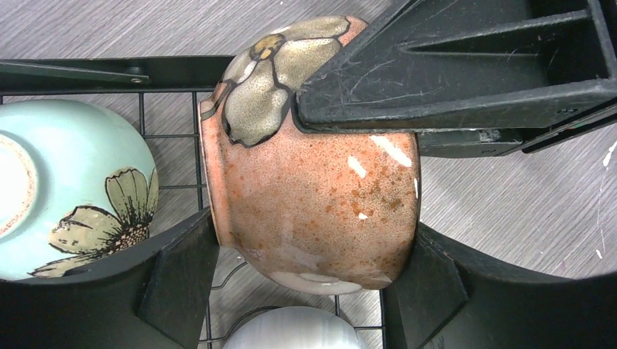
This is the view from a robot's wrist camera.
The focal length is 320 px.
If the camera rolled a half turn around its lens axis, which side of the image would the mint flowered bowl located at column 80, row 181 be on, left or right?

right

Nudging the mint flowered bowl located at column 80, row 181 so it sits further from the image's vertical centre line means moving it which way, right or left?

left

